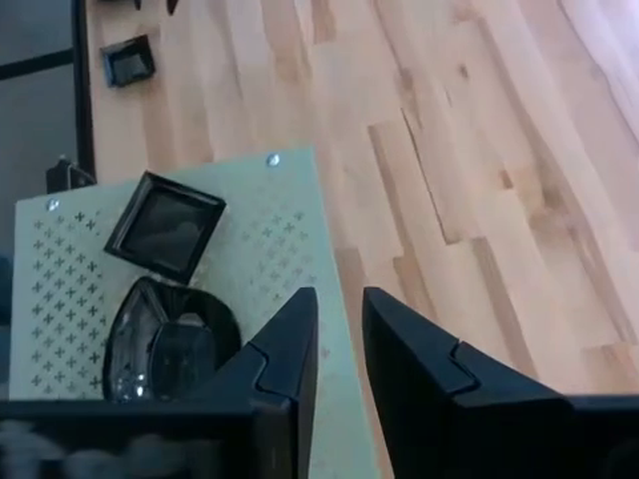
<question>Give me the range from the camera to the surface at [531, 330]. Use mm.</question>
<answer>419 mm.</answer>
<question>Is the surface at [32, 95] at less than 2700 mm from the camera?</question>
<answer>Yes</answer>
<question>What distance separates the surface at [32, 95] from the surface at [264, 347] in mm?</question>
<answer>Approximately 1844 mm.</answer>
<question>How far off is the surface at [286, 177] from the surface at [461, 334] in mm?</question>
<answer>The distance is about 236 mm.</answer>
<question>nearer the camera? the surface at [286, 177] or the surface at [156, 343]</question>
<answer>It's the surface at [156, 343].</answer>
<question>Which is nearer to the camera, would you say: the surface at [461, 334] or the surface at [264, 347]?</question>
<answer>The surface at [264, 347] is nearer.</answer>
